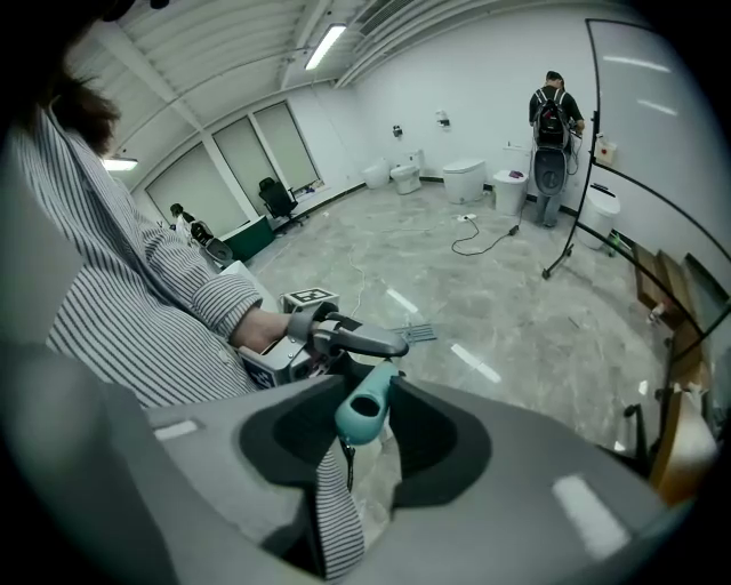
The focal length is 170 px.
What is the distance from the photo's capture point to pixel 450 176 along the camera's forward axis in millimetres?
1781

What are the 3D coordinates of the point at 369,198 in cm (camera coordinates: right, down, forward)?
(4.7, -181.8, 309.5)

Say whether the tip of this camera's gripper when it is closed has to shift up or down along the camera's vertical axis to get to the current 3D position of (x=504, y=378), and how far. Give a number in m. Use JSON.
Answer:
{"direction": "down", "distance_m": 0.383}

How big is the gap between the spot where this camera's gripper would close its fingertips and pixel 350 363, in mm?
138

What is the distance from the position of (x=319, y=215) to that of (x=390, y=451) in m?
3.731

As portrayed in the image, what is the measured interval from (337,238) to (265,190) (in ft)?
7.460

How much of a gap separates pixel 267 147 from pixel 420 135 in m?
3.006

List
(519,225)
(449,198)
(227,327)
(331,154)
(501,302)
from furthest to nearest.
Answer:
(331,154)
(449,198)
(519,225)
(501,302)
(227,327)

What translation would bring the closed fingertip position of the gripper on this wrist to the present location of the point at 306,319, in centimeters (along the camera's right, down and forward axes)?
(-6.4, -2.1, 8.8)

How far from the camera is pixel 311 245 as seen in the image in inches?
94.33

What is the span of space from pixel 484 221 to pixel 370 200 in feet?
6.827

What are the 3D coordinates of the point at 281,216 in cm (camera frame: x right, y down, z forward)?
(-176.8, -156.5, 319.0)

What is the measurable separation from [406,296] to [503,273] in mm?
764

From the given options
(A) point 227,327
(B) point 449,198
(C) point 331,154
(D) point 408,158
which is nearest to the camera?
(A) point 227,327

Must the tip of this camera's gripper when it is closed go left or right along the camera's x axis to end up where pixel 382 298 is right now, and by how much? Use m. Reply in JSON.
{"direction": "right", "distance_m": 0.120}

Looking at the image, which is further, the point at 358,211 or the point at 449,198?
the point at 358,211

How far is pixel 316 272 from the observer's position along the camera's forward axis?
1828 mm

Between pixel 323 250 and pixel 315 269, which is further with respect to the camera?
pixel 323 250

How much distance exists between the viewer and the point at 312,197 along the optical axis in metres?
3.544

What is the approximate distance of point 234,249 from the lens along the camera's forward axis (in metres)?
2.774

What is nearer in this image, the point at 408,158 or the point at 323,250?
the point at 323,250

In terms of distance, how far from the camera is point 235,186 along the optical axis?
269.3cm

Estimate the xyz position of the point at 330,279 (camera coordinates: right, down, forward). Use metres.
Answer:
(-0.356, -0.125, 1.659)

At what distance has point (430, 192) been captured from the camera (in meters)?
2.529

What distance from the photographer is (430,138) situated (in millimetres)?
2312

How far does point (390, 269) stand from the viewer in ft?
4.900

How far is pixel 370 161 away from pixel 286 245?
3036 mm
